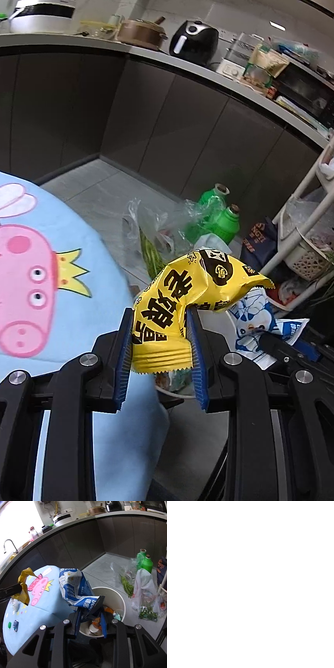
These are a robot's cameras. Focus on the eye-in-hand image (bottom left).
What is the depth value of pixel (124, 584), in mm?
Pixel (124, 584) sits about 777 mm away.

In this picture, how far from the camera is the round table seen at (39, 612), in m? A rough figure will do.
Its depth is about 0.21 m.

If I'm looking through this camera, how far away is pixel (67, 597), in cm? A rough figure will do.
11 cm, roughly.

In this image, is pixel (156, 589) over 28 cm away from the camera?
yep

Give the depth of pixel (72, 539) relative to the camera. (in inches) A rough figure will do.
I'd estimate 38 in.

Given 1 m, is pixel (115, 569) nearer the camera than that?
yep

